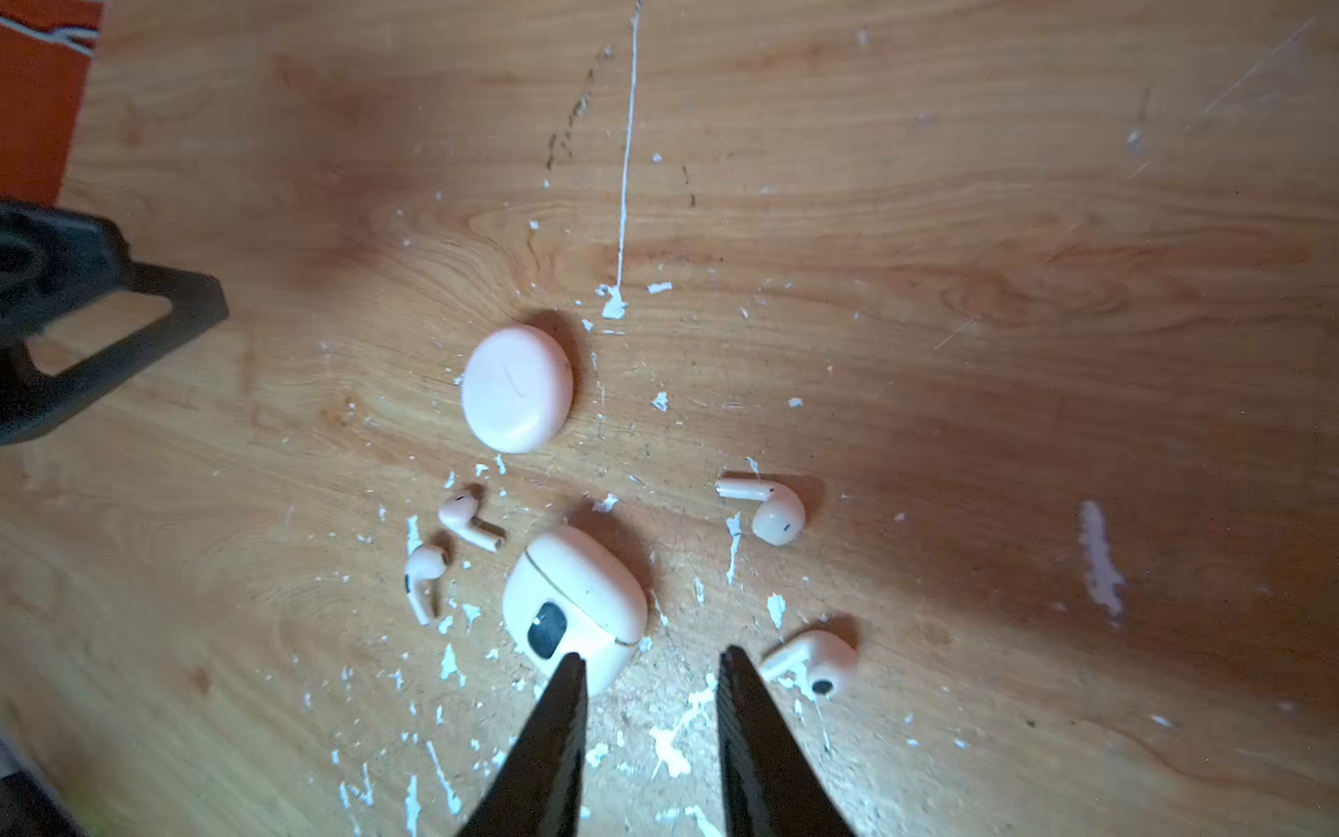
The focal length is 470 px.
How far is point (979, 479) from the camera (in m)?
0.145
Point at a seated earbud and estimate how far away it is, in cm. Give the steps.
Location: (457, 510)
Opposite edges: (451, 499), (483, 548)
Apparent size = sqrt((483 - 451)^2 + (548 - 499)^2) = 59 px
True size: about 2.4 cm
Depth = focal length * true size / apparent size = 470 * 2.4 / 59 = 19.1 cm
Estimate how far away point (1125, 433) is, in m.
0.134
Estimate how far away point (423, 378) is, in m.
0.233
